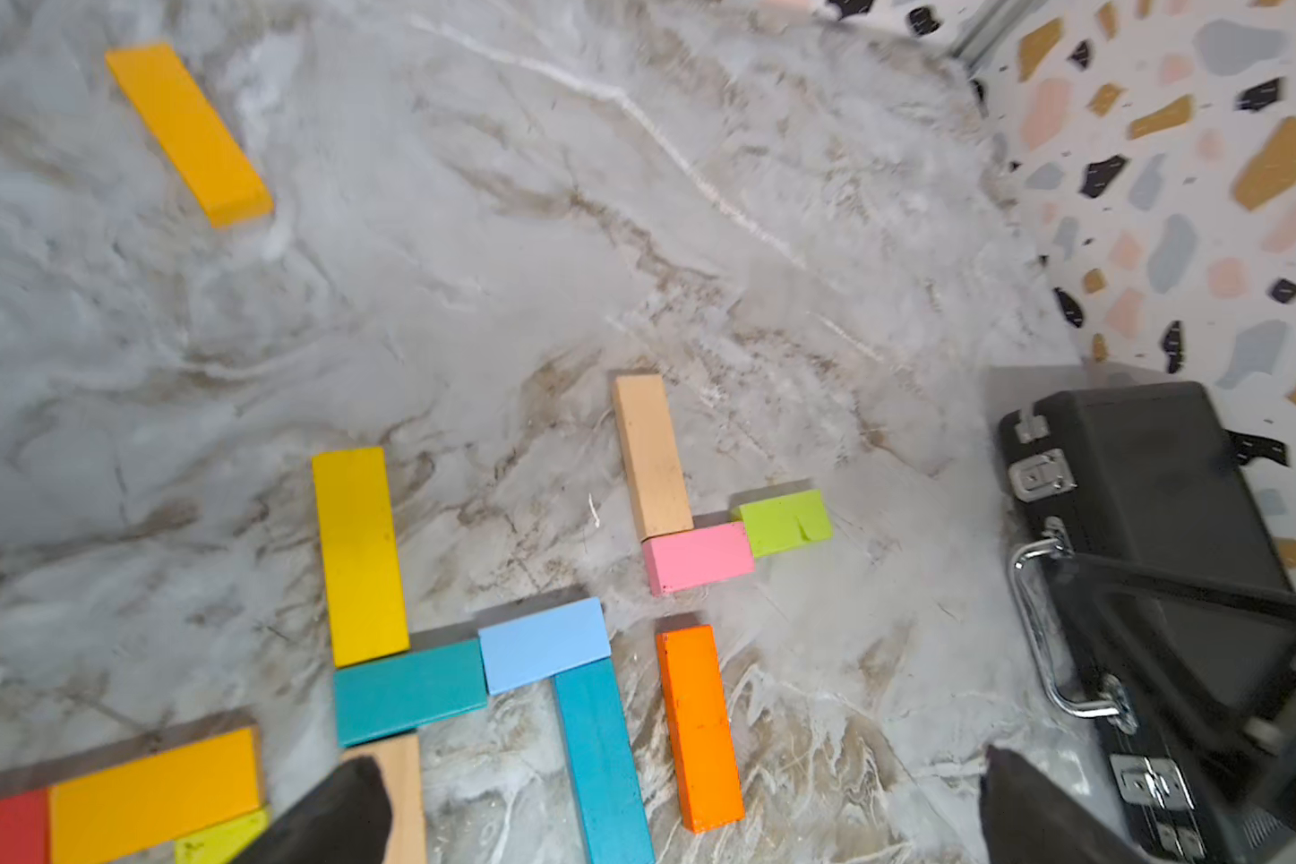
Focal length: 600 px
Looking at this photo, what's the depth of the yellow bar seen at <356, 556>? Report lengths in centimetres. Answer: 27.1
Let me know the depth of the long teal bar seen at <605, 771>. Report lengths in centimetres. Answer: 28.4
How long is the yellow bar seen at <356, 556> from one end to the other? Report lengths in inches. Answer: 3.5
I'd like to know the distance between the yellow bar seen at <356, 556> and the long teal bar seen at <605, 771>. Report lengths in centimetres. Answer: 14.7
